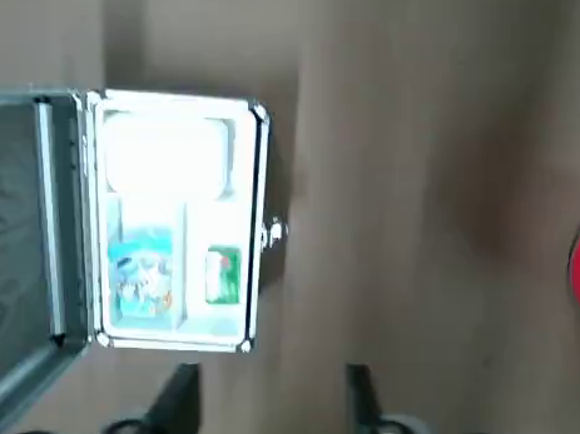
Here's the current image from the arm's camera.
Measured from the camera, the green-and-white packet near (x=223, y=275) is 0.492m away.
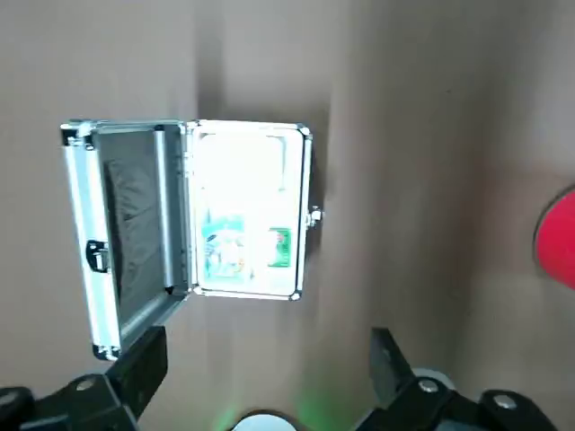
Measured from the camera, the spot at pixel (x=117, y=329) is 0.354m away.
